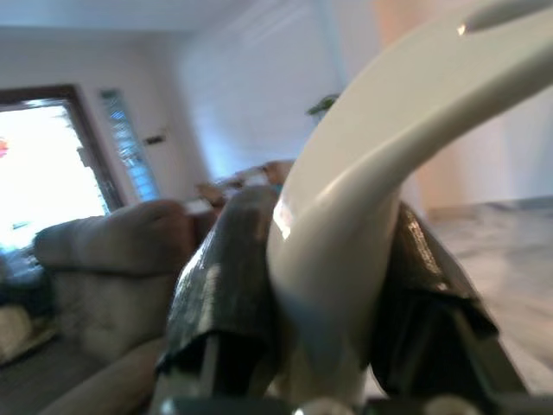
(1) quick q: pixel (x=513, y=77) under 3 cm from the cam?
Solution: Nope
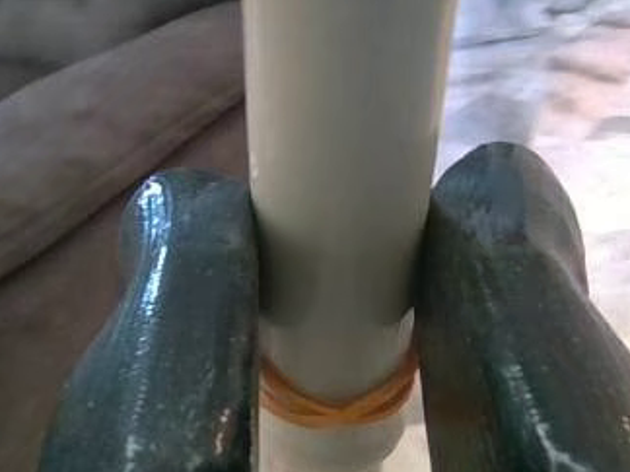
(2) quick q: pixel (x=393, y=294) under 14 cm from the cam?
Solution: Yep
